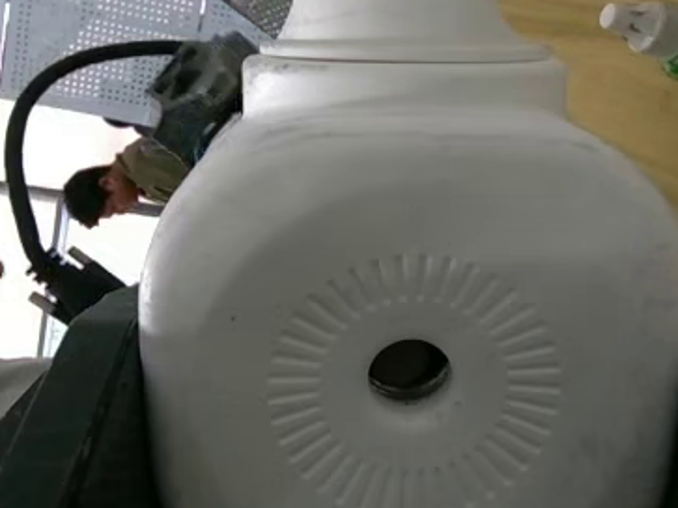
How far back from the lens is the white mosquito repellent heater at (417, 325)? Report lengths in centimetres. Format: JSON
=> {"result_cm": 7.1}
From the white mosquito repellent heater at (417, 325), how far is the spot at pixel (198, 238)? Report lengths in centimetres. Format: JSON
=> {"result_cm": 2.3}
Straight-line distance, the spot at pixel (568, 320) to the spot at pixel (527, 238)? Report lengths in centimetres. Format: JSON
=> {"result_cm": 0.9}
